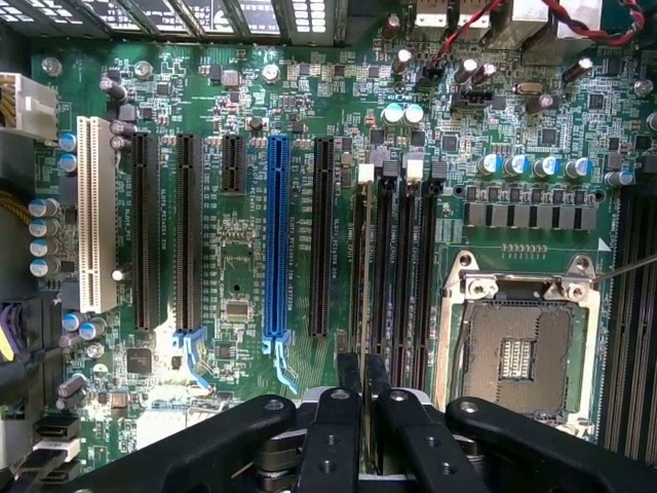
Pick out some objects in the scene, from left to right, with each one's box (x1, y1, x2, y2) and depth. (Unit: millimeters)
- white power connector: [0, 72, 59, 142]; 162 mm
- green motherboard: [33, 30, 651, 470]; 181 mm

